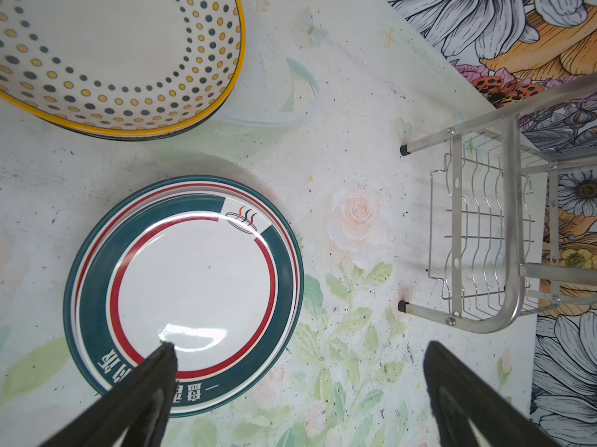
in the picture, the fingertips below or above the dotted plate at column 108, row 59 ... below
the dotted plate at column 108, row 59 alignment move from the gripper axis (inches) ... left 6.1; up 4.0
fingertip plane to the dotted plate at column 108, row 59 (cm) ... 17.8
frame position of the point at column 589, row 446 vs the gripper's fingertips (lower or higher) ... lower
